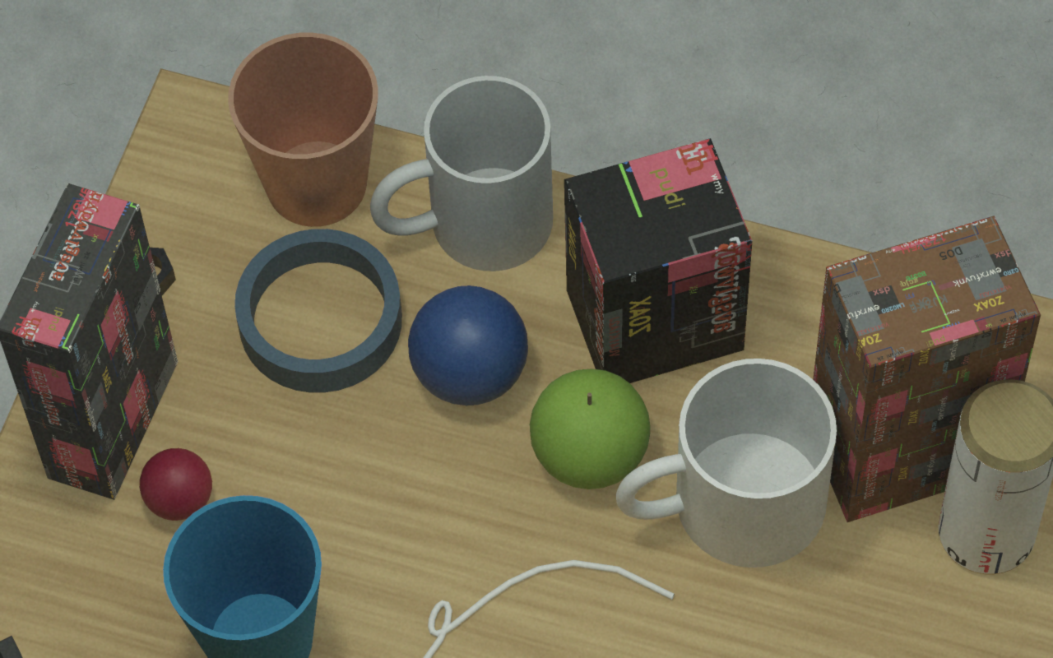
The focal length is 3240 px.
the spot at x=844, y=439 camera range:
172 cm
measured distance the spot at x=140, y=414 to the box at x=916, y=357:
44 cm
the ball at x=467, y=345 depth (from camera):
176 cm
the box at x=916, y=357 depth from viewpoint:
162 cm
point-to-point distance the spot at x=51, y=169–the ball at x=467, y=345:
106 cm
depth to the spot at x=582, y=161:
274 cm
the spot at x=51, y=169 to the spot at x=26, y=455 depth separation:
94 cm
depth reading for the spot at x=162, y=263:
185 cm
